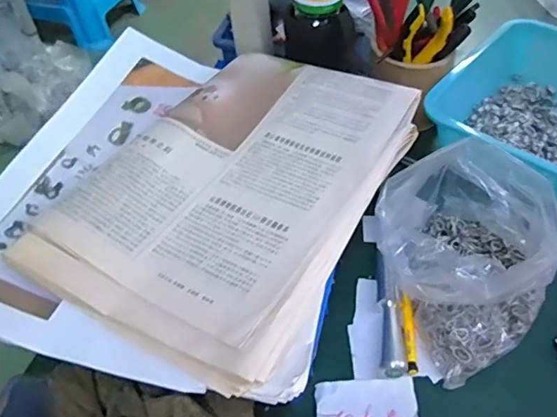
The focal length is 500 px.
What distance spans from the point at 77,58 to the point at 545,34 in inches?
66.95

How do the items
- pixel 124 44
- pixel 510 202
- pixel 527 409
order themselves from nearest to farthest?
1. pixel 527 409
2. pixel 510 202
3. pixel 124 44

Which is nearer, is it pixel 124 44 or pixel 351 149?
pixel 351 149

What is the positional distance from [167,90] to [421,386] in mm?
340

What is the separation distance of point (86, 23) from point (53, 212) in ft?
6.165

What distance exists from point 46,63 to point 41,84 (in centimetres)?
14.8

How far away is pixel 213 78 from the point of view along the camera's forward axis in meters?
0.490

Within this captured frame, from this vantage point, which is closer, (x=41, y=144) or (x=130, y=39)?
(x=41, y=144)

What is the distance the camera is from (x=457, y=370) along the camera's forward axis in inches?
15.03

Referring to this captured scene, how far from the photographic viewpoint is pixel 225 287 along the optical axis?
1.121ft

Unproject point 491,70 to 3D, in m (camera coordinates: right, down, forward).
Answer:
(0.281, -0.183, 0.630)

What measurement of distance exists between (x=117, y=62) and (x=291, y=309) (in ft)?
0.984

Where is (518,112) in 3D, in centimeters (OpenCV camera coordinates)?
(29.1, -11.6, 57.4)

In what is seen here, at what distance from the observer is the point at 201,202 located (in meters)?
0.394

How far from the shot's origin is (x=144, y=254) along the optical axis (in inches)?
14.51

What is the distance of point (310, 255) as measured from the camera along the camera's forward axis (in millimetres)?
346

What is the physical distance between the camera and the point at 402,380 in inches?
15.29

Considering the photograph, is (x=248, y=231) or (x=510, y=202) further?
(x=510, y=202)

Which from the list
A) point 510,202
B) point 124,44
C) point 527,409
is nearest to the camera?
point 527,409

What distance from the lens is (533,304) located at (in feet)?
1.319

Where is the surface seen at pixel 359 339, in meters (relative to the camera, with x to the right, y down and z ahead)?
(0.068, 0.108, 0.415)

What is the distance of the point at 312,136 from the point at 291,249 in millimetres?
112

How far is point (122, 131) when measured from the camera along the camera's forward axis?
1.463 ft
